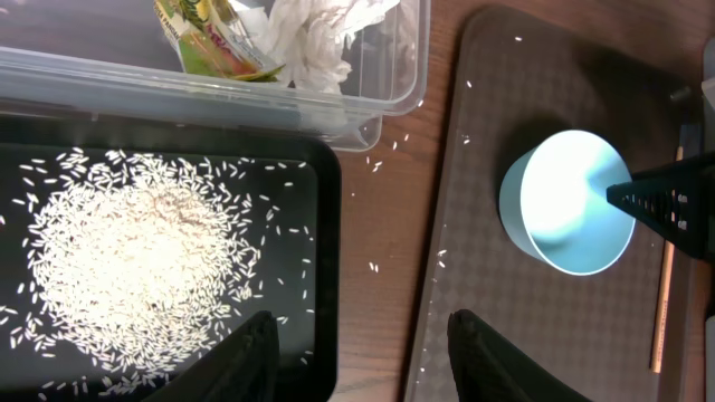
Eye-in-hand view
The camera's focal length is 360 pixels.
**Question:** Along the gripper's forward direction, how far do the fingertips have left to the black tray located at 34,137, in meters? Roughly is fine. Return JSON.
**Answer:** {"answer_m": 0.16}

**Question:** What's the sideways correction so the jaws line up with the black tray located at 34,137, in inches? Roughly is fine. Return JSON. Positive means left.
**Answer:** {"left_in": 8}

